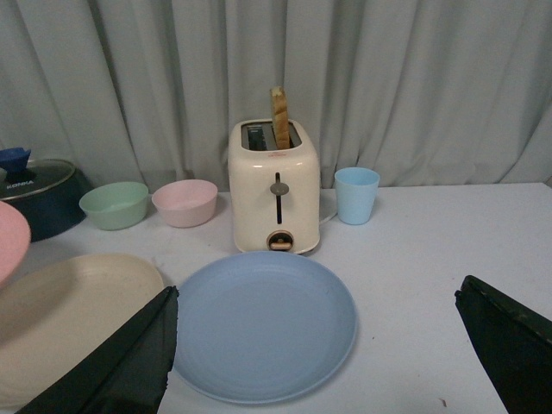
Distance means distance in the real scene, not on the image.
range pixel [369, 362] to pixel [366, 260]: 18 cm
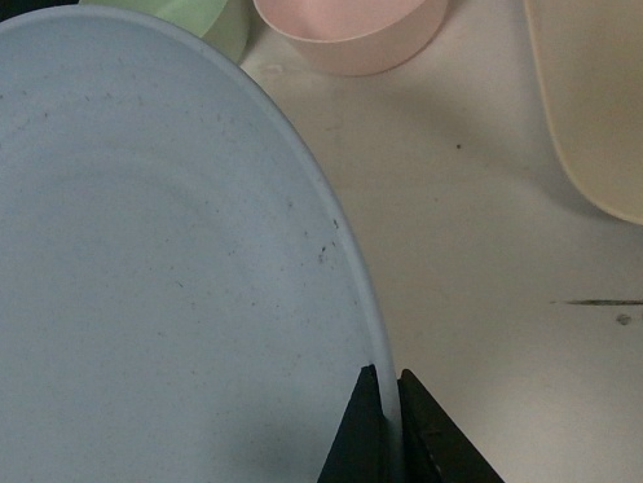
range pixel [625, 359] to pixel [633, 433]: 3 cm
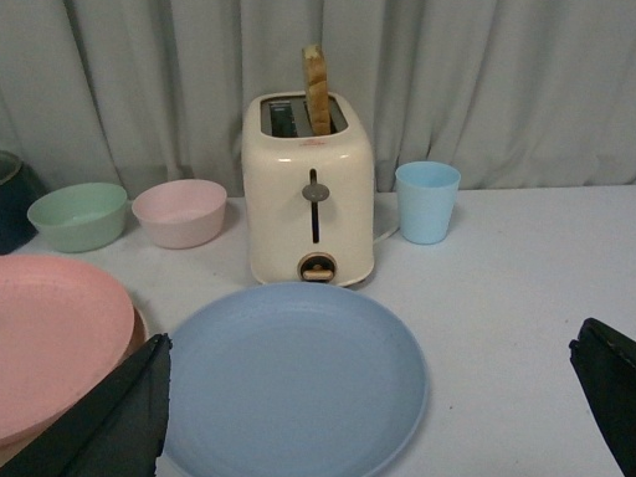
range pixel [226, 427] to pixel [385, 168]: 43 cm
